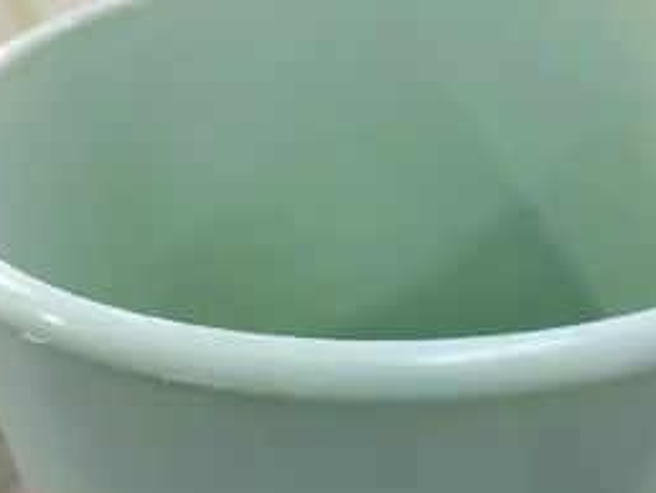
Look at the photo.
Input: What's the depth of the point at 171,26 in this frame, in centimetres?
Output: 10.9 cm
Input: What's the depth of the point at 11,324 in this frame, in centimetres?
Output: 6.2 cm
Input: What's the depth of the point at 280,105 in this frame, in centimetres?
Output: 12.2 cm
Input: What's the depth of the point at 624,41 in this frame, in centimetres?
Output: 11.0 cm
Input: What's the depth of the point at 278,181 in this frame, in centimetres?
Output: 12.6 cm
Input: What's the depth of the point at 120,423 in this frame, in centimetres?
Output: 6.3 cm
